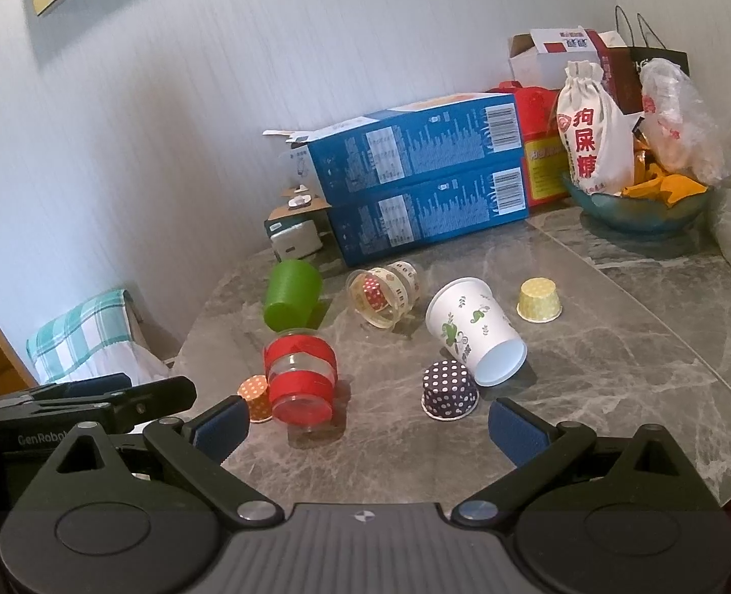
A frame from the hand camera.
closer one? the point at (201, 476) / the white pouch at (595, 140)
the point at (201, 476)
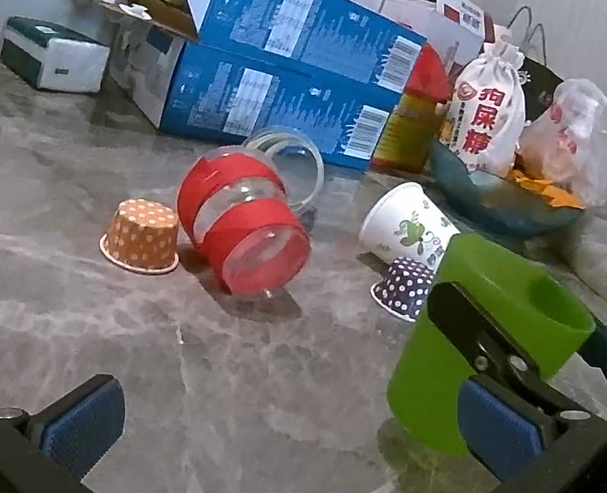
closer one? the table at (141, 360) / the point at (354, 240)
the table at (141, 360)
